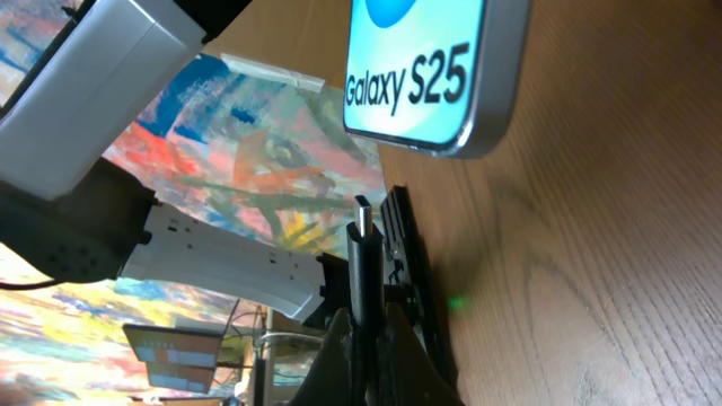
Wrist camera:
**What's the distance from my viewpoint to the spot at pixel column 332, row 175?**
Approximately 1.12 m.

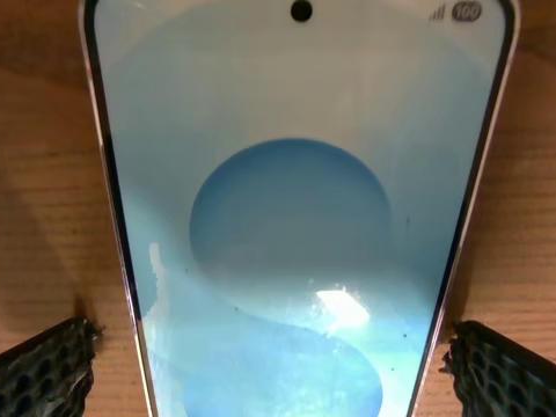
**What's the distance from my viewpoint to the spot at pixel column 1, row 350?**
Approximately 0.10 m.

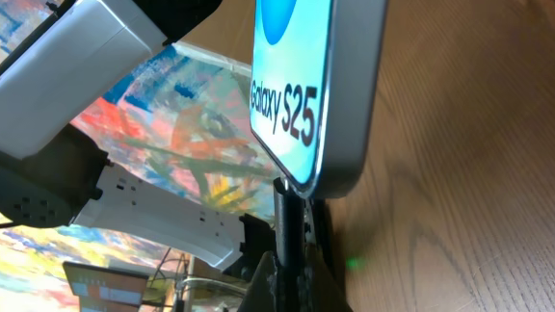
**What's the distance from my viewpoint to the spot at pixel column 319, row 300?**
Approximately 0.06 m.

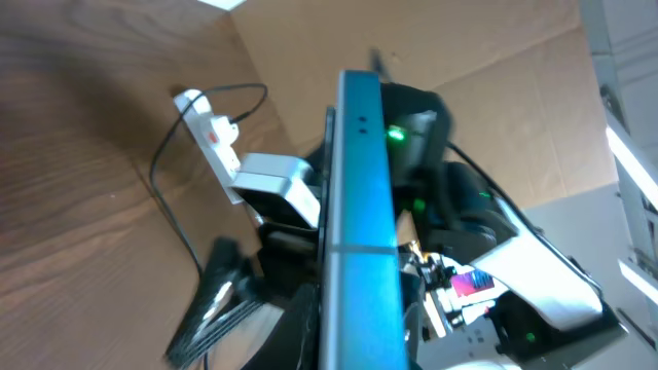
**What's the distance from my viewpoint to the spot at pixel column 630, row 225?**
Approximately 3.40 m.

